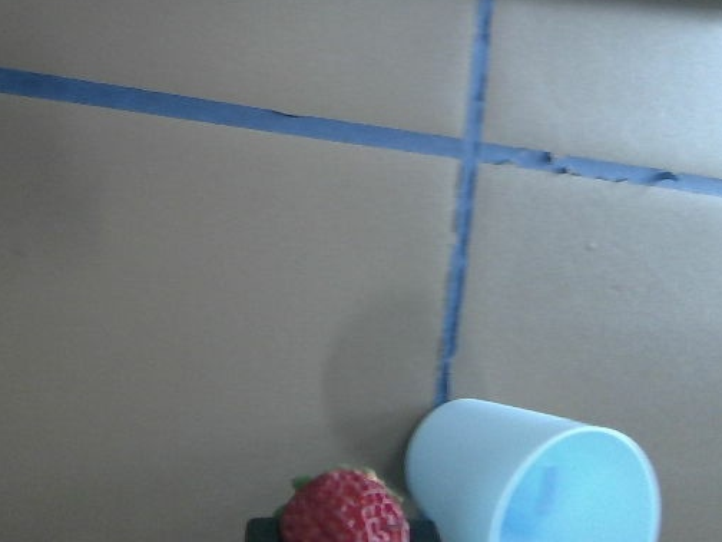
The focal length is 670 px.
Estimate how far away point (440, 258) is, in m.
0.32
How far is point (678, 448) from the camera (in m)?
0.37
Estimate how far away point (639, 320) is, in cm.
36.3
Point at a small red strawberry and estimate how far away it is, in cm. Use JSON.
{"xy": [344, 505], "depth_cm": 15.9}
